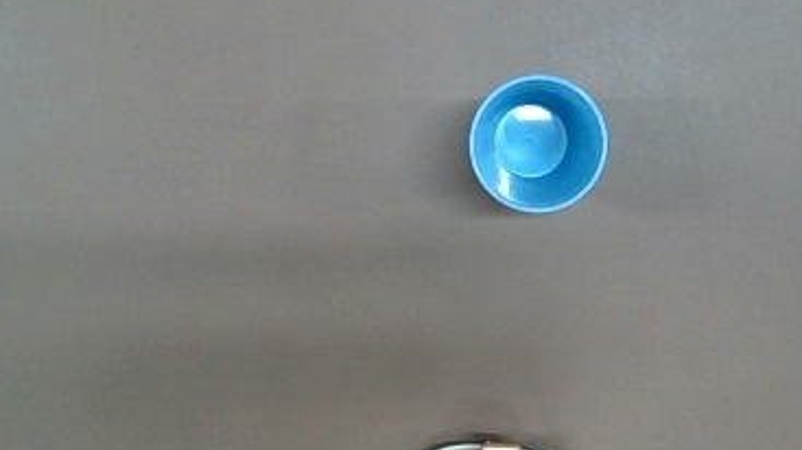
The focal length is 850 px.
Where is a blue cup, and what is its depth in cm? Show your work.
Location: (538, 140)
Edges: (490, 192), (587, 95)
Size in the image = √((587 - 490)² + (192 - 95)²) = 137 px
True size ≈ 9.6 cm
Depth = focal length · true size / size in the image = 850 · 9.6 / 137 = 59.6 cm
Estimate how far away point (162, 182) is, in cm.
62.3
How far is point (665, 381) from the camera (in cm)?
63.0
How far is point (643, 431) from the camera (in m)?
0.635
